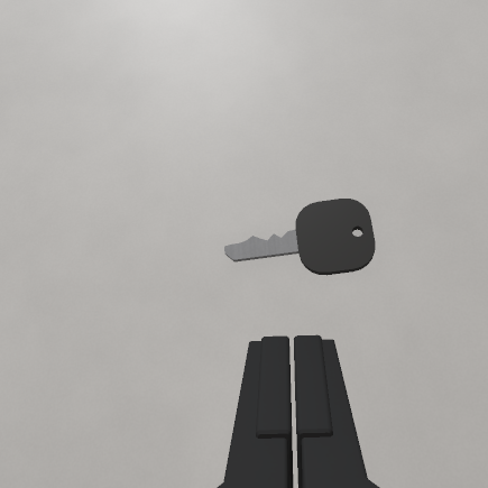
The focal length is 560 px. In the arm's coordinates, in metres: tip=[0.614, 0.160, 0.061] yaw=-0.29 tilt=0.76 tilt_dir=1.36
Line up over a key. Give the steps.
Key: at (319, 239)
Spot straight below the gripper: (305, 391)
Offset right in the picture ≈ 0.007 m
Offset up in the picture ≈ 0.052 m
Picture right, in the arm's axes = (cos(yaw), sin(yaw)) = (cos(-0.29), sin(-0.29)) = (0.958, -0.286)
Picture up, in the arm's axes = (-sin(yaw), cos(yaw)) = (0.286, 0.958)
Move = offset right * picture right + offset up * picture up = 0.007 * (0.958, -0.286) + 0.052 * (0.286, 0.958) = (0.022, 0.048) m
New position = tip + move = (0.614, 0.160) + (0.022, 0.048) = (0.636, 0.208) m
Length of the move = sqrt(0.022^2 + 0.048^2) = 0.053 m
Lined up to begin with (within 0.02 m)? 0.053 >= 0.02, so no
